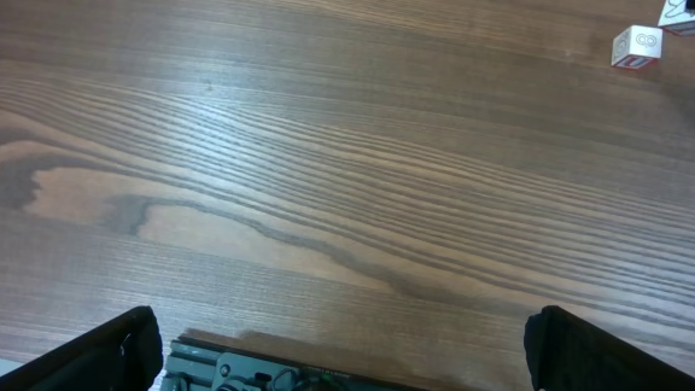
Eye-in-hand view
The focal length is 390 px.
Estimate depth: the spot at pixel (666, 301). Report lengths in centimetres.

37.8 centimetres

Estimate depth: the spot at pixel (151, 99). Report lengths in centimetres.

41.3 centimetres

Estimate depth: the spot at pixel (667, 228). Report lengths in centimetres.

38.5 centimetres

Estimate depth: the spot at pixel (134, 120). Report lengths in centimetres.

41.2 centimetres

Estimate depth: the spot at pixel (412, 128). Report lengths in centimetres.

40.2 centimetres

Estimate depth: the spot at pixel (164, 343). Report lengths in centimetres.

38.8 centimetres

